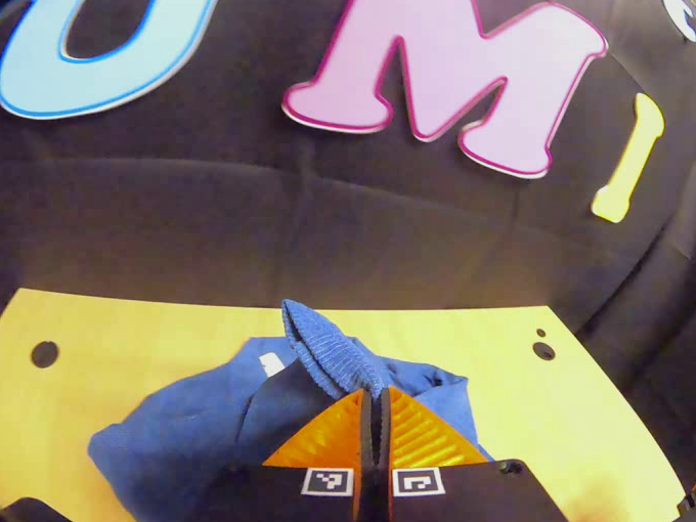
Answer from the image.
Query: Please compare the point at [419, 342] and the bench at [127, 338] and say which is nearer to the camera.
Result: the bench at [127, 338]
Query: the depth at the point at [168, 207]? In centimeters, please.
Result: 34.9 cm
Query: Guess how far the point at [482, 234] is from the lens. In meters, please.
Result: 0.477 m
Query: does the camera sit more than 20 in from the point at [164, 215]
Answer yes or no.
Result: no
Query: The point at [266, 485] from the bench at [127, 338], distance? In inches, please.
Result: 17.0 in
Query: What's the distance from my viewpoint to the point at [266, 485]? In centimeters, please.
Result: 6.1 cm
